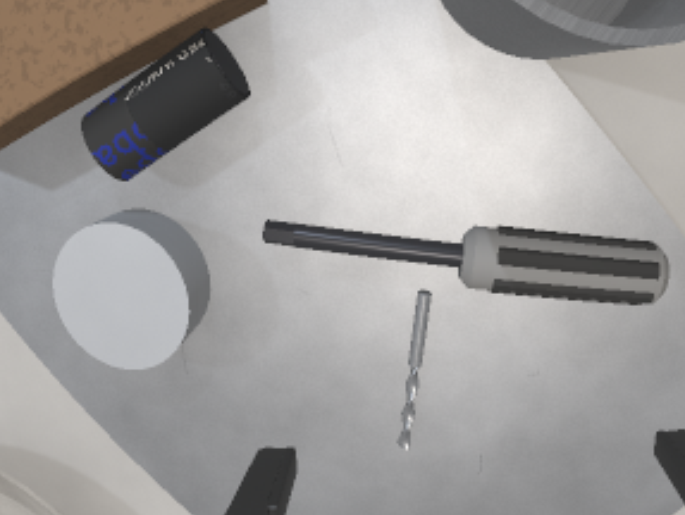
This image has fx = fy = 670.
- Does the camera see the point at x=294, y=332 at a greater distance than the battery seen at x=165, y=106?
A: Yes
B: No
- A
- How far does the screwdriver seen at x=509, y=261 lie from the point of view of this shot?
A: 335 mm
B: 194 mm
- B
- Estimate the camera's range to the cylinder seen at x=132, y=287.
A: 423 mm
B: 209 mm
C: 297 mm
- B
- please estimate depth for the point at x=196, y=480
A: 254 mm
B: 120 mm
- A
